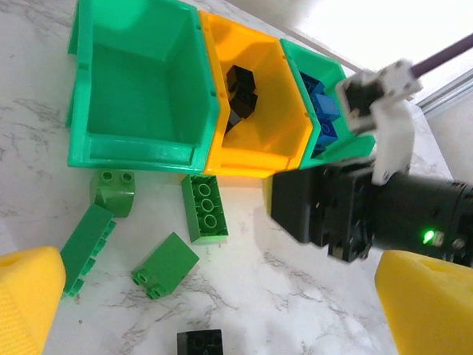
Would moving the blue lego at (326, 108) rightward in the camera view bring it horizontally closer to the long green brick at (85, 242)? no
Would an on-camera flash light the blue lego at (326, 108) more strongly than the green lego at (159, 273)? no
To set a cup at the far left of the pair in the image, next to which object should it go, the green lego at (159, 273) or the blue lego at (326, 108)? the green lego
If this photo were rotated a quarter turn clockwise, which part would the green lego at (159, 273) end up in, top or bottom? top
